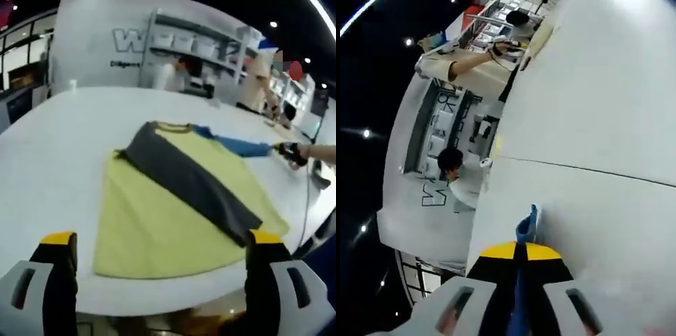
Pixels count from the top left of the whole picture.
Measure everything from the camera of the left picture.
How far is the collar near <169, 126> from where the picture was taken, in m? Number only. 0.480
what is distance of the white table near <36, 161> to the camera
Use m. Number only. 0.246
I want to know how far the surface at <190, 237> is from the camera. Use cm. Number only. 20.2
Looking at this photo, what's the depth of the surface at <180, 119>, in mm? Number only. 569
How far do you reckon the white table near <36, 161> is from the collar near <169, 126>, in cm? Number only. 40.6
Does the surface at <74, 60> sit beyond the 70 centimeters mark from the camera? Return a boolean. true
